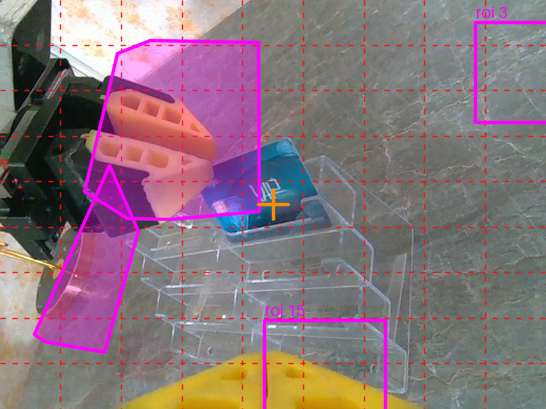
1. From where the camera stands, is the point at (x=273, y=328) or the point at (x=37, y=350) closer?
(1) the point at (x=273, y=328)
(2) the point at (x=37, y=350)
1
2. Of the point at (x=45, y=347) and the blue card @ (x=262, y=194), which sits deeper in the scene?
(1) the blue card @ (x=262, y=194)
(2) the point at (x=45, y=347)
2
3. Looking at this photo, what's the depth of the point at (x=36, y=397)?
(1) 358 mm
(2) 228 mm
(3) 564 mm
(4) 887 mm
3
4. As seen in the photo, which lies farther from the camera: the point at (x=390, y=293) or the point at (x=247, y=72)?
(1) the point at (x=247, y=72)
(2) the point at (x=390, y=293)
1
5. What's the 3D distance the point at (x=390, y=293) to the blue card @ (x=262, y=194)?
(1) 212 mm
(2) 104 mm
2
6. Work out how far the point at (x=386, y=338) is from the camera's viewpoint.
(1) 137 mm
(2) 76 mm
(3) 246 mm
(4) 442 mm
3
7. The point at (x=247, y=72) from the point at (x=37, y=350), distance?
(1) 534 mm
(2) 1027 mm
1
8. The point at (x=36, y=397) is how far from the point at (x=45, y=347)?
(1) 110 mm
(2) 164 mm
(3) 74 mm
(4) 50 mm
3
